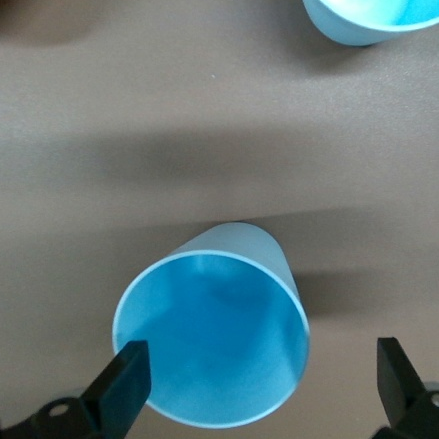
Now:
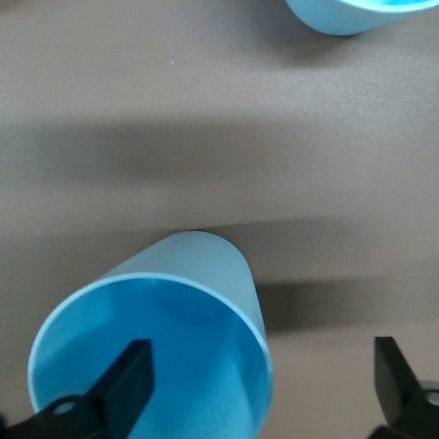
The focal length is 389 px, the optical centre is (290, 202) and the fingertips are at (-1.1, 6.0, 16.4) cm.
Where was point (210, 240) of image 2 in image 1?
[249, 230]
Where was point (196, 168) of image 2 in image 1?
[235, 167]
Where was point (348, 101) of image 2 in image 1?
[368, 103]
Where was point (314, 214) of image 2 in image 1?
[340, 205]
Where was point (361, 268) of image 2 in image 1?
[384, 253]
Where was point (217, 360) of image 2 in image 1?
[259, 333]
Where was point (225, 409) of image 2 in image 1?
[268, 370]
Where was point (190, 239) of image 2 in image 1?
[232, 229]
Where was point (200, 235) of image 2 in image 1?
[240, 226]
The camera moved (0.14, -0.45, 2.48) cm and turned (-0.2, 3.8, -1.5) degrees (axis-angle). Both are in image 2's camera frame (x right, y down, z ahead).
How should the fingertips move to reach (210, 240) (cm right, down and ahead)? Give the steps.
Same point in image 1: (249, 230)
Lens distortion: small, but the point shifts too little to triangulate reliably
Depth ≈ 18.2 cm
Right of the camera = (x − centre x) × depth / focal length = (210 − 290) × 18.2 / 389 = -3.7 cm
Down from the camera = (y − centre y) × depth / focal length = (240 − 202) × 18.2 / 389 = 1.8 cm
From the fingertips = (right, down, depth) − fingertips = (-3.7, 1.8, 18.2) − (-1.1, 6.0, 16.4) = (-2.6, -4.2, 1.8) cm
Between the fingers? no
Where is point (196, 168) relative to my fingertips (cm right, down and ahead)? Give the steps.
Same point in image 1: (235, 167)
Lens distortion: small
Corrected for the turn = (235, 167) rotated by (0.2, -3.8, 1.5) degrees = (209, 163)
Disparity in x = 209 − 196 = 13 px
Pixels from centre = 209 − 290 = -81 px
Depth = (focal length × move right − pixels from centre × move ahead) / disparity = (389 × 0.14 − (-81) × 2.48) / 13 = (54.46 − (-200.88)) / 13 = 255.34 / 13 = 19.6 cm
Right of the camera = (x − centre x) × depth / focal length = (196 − 290) × 19.6 / 389 = -4.7 cm
Down from the camera = (y − centre y) × depth / focal length = (168 − 202) × 19.6 / 389 = -1.7 cm
From the fingertips = (right, down, depth) − fingertips = (-4.7, -1.7, 19.6) − (-1.1, 6.0, 16.4) = (-3.6, -7.7, 3.2) cm
Between the fingers? no
